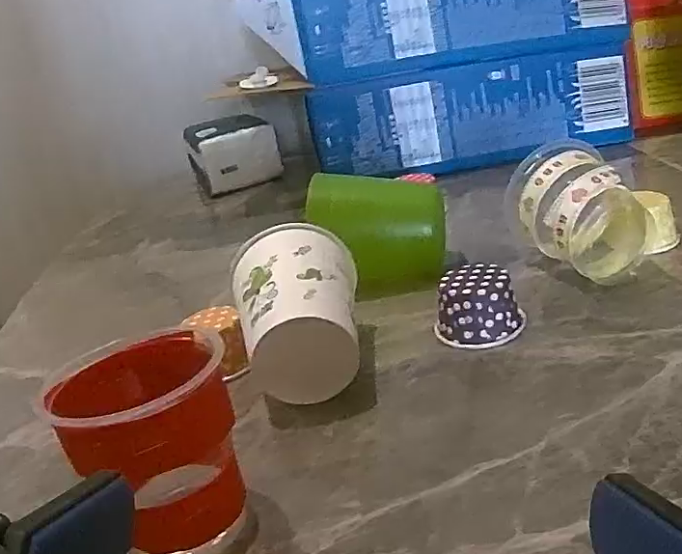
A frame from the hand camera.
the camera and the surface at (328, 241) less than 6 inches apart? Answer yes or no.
no
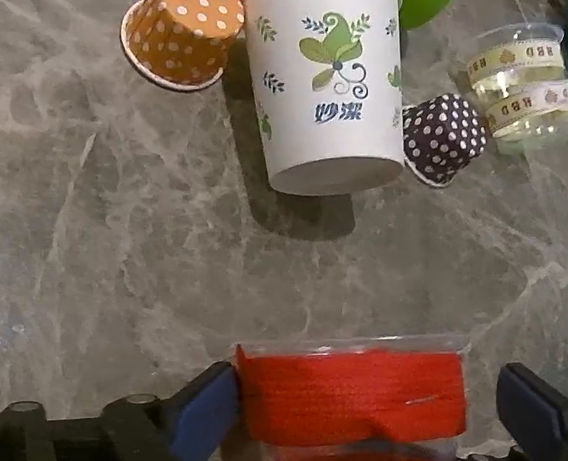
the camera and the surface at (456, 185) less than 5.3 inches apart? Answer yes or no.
no
